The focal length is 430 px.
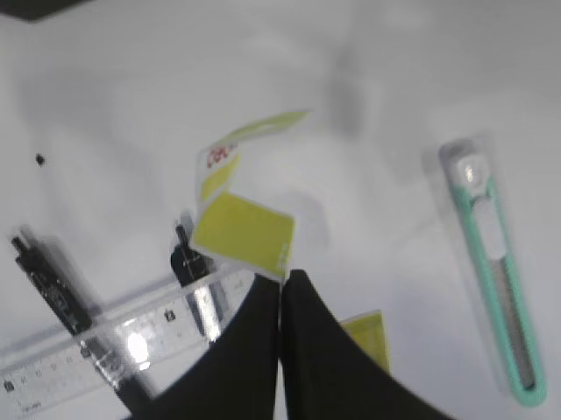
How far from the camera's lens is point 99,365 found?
9.24 inches

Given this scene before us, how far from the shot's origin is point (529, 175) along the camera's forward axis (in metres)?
0.194

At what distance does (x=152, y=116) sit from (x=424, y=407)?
0.582 feet

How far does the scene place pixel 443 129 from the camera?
19.3cm

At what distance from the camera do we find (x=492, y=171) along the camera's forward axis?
195 millimetres

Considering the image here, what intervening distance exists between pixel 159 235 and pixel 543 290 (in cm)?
18.7

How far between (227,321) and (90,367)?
0.083 m

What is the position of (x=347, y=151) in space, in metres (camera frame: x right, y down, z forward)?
(0.030, -0.020, 0.199)

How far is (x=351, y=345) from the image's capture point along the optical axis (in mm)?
81

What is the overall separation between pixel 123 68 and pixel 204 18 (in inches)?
1.77

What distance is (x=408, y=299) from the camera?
0.213m

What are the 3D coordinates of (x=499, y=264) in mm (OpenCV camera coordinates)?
(99, 32, 198)

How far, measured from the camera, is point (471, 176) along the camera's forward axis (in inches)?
7.32

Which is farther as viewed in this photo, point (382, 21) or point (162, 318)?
point (162, 318)

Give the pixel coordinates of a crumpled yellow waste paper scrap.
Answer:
(244,234)

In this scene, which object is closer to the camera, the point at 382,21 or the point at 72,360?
the point at 382,21

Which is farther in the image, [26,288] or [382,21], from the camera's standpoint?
[26,288]

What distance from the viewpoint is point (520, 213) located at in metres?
0.198
